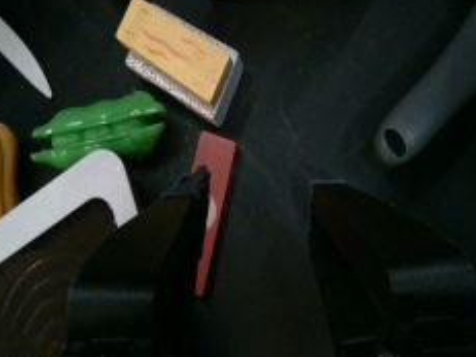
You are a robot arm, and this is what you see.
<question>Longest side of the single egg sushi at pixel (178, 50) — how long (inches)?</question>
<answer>3.2 in</answer>
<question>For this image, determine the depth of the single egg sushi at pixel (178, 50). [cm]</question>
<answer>20.0 cm</answer>
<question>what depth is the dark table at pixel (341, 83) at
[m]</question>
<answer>0.205 m</answer>
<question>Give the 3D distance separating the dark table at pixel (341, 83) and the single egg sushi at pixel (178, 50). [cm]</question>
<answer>10.3 cm</answer>
